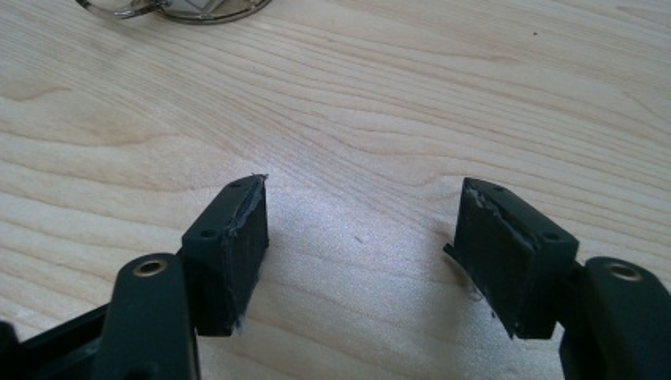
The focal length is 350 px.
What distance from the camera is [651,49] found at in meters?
0.155

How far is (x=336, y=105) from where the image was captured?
0.135 m

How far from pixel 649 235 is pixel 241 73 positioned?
15.8cm

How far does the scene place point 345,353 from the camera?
93 mm

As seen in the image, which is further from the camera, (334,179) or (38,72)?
(38,72)

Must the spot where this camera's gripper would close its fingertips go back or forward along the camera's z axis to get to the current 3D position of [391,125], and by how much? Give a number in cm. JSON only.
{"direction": "forward", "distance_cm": 1.8}

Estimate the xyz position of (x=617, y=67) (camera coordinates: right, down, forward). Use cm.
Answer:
(12.4, -5.3, 14.9)

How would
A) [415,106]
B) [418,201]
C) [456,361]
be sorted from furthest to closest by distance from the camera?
[415,106], [418,201], [456,361]

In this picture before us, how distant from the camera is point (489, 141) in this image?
128 mm

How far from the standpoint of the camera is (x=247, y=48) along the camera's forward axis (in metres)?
0.150

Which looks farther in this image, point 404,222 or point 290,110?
point 290,110

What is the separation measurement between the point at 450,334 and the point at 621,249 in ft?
0.212

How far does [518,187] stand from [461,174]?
0.78 inches

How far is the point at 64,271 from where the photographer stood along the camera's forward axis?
0.335 ft

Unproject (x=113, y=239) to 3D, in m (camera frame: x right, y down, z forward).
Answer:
(-0.070, 0.016, 0.107)

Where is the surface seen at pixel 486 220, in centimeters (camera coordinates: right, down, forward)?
(3.5, 0.7, 7.9)

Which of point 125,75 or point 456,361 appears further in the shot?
point 125,75

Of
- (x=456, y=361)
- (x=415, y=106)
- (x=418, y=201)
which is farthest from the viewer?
(x=415, y=106)

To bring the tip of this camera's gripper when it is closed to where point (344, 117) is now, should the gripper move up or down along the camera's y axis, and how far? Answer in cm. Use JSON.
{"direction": "up", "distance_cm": 3.4}

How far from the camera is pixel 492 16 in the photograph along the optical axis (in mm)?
165

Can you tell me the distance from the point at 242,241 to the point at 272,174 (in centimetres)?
4.9

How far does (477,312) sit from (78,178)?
0.447ft

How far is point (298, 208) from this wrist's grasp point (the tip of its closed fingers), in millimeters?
21

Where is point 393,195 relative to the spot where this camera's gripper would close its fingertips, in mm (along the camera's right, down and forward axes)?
(11, -5, 4)

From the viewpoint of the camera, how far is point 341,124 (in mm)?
131

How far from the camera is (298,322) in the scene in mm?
96

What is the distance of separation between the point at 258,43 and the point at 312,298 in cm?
11.3
